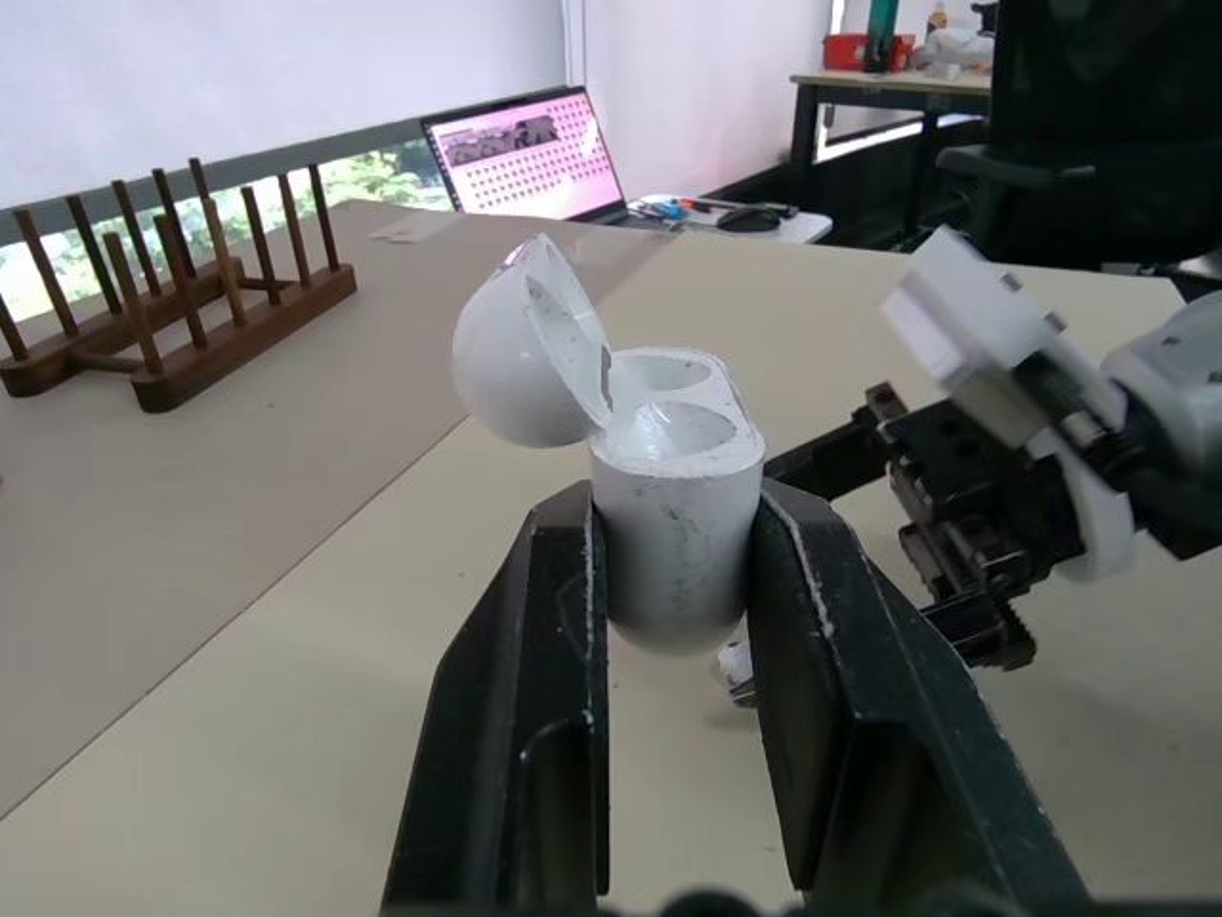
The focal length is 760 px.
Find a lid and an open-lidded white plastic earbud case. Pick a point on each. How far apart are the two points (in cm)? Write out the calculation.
Lid: pixel (531, 354), depth ~ 7.8 cm
Open-lidded white plastic earbud case: pixel (676, 447), depth ~ 8.7 cm
Offset across the image ~ 1.8 cm
Depth offset = 8.7 - 7.8 = 0.9 cm
Straight-line distance = sqrt(offset across the image**2 + depth offset**2) = sqrt(1.8**2 + 0.9**2) = 2.0 cm
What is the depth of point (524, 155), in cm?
108.8
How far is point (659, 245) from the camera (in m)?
0.639
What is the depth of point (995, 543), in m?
0.195
